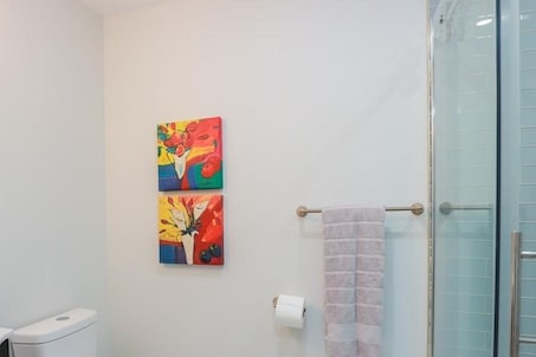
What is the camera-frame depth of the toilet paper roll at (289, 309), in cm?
157.5
